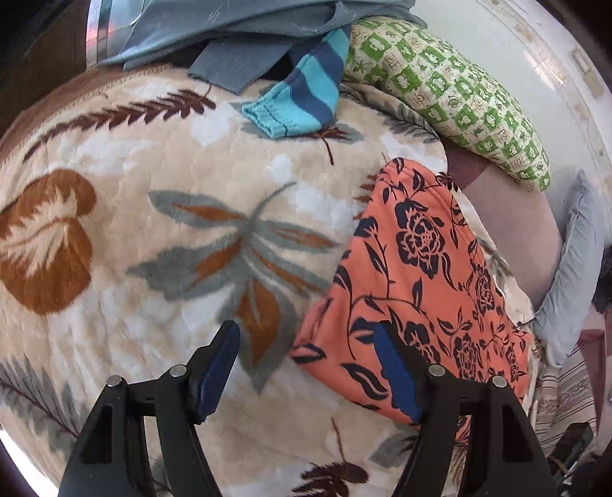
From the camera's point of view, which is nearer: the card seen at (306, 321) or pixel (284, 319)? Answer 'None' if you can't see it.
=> None
Depth to the orange floral garment seen at (413, 275), please. (in mm)
Answer 'None' if you can't see it.
=> 198
If I'm looking through this camera, how far away is pixel (399, 150)? (in mm)
=> 318
Find a leaf-patterned blanket. Give the pixel, then the depth in mm. Answer 'None' if you can't see it.
=> (152, 237), 135 millimetres
Point to the striped sleeve. Answer 'None' if you can't see it.
=> (306, 91)
Work out how far pixel (255, 421) is from the camera's viewpoint. (in mm)
=> 114
